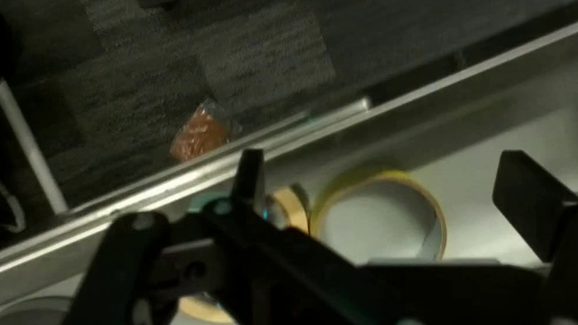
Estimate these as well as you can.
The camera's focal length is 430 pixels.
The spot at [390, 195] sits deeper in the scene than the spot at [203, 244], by 17 cm.
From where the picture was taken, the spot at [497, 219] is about 27 cm away.
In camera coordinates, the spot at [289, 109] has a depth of 105 cm.
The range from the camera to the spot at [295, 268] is 8 cm.
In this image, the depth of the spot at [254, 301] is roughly 10 cm.
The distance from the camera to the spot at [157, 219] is 11 cm.
